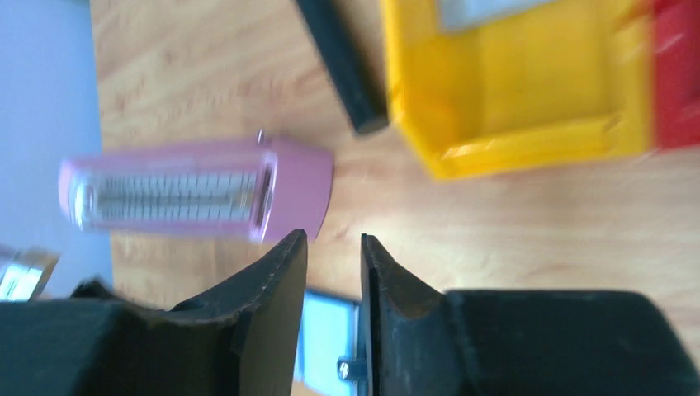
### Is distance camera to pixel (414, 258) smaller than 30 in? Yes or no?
yes

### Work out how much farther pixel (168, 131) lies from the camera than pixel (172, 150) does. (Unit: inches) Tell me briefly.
by 10.2 in

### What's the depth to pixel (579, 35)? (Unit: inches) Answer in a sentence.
I'd say 8.6 in.

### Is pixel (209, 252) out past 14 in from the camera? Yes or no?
yes

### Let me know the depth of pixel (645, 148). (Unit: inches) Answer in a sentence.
Pixel (645, 148) sits about 7.0 in away.

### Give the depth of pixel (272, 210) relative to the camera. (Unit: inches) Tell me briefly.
Depth: 12.1 in.

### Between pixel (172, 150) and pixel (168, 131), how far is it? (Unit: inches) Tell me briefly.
Around 11.8 in, point to point.

